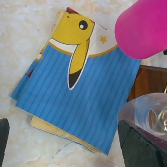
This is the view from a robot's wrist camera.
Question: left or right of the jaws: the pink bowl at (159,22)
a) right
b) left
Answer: a

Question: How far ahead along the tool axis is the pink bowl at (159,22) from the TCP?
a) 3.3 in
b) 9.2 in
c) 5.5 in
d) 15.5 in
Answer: c

